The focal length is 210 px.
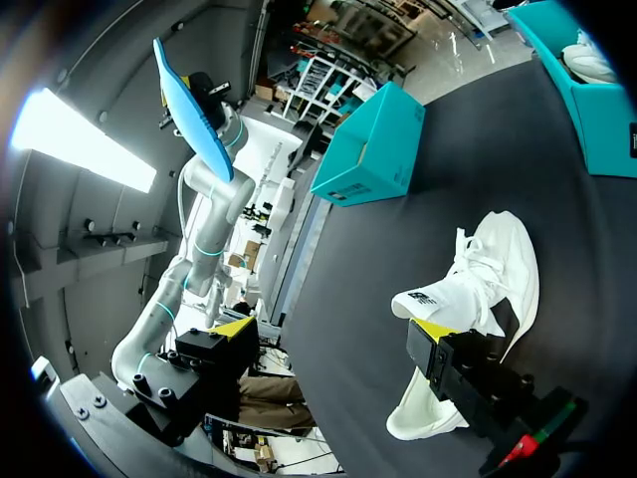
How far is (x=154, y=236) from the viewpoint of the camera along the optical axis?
11.484 feet

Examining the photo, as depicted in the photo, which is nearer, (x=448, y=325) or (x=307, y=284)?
(x=448, y=325)

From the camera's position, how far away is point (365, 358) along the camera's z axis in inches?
15.50

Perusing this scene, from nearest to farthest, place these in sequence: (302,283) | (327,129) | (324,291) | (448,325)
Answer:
(448,325) < (324,291) < (302,283) < (327,129)

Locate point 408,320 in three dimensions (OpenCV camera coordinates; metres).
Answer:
(0.131, 0.132, 0.337)

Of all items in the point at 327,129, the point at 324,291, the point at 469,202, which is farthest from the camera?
the point at 327,129

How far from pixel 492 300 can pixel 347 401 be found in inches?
15.44

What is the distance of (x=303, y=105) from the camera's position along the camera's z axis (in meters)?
3.85

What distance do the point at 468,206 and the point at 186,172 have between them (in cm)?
57.2

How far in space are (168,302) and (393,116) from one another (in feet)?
2.60

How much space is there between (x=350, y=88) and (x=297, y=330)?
3875 millimetres

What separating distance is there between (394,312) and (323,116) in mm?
4643

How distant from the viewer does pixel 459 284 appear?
0.17 meters

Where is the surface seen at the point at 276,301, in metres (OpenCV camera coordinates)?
(-0.374, 0.362, 1.282)

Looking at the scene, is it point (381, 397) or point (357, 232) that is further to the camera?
point (357, 232)

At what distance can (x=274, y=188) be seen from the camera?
4043 mm

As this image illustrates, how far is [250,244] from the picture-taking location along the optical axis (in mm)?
4245

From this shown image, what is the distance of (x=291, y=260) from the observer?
128.6 cm

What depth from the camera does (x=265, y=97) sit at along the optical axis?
380.8 cm

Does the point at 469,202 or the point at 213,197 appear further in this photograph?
the point at 213,197

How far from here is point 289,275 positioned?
127.9 cm

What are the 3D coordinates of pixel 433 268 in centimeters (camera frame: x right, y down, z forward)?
(17.0, 4.0, 32.9)

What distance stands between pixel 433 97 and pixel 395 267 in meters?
2.34
